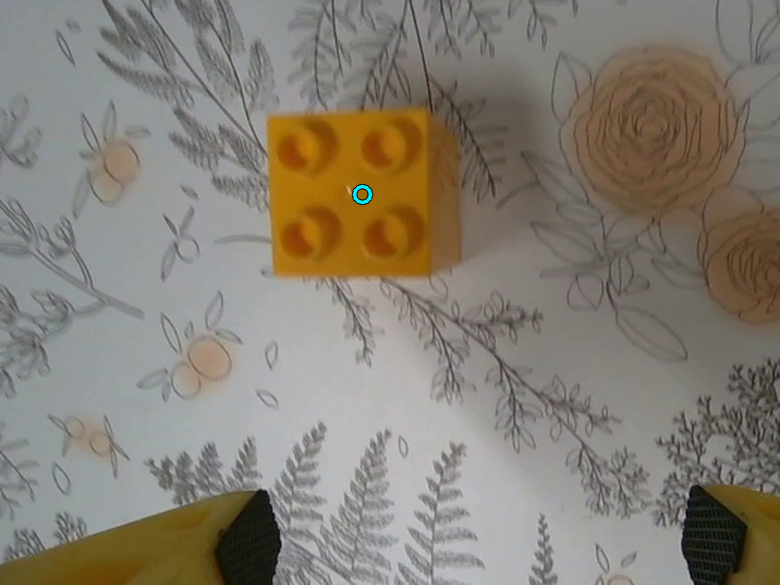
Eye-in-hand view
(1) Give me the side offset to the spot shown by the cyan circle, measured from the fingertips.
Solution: 2.2 centimeters left
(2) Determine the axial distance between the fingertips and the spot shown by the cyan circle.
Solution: 3.8 centimeters
